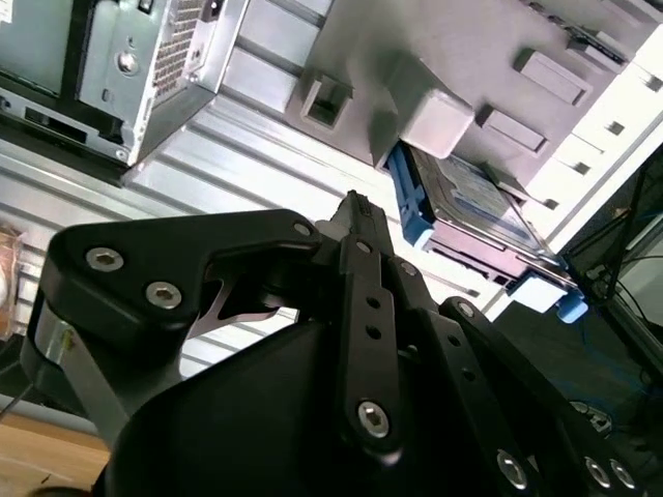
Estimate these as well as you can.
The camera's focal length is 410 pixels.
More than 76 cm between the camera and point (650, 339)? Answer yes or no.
yes
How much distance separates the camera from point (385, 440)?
6.2 cm
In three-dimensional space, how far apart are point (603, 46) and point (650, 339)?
109.2 cm
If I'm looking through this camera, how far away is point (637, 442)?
191.4 cm
